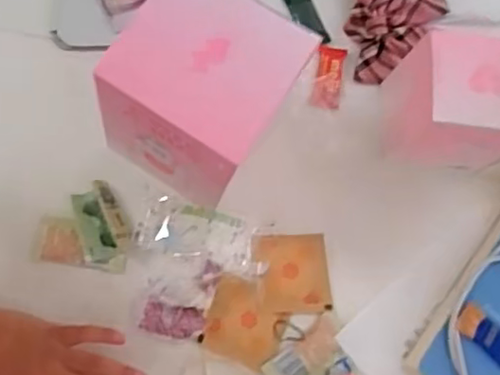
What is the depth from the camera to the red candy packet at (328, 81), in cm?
59.5
